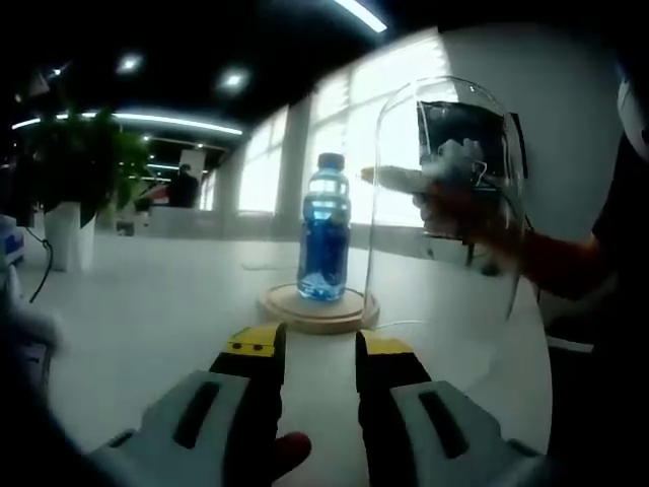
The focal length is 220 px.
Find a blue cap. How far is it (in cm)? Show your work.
Location: (330, 159)
Endpoints: (318, 161), (344, 161)
Apparent span = 344 - 318 = 26 px
True span ≈ 3.6 cm
Depth = focal length · true span / apparent span = 220 · 3.6 / 26 = 30.5 cm
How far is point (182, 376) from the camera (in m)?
0.110
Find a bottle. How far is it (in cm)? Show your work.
Location: (328, 207)
Endpoints: (302, 225), (349, 228)
Apparent span = √((349 - 302)² + (228 - 225)²) = 47 px
True span ≈ 6.5 cm
Depth = focal length · true span / apparent span = 220 · 6.5 / 47 = 30.4 cm
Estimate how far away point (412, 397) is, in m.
0.051
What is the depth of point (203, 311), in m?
0.239
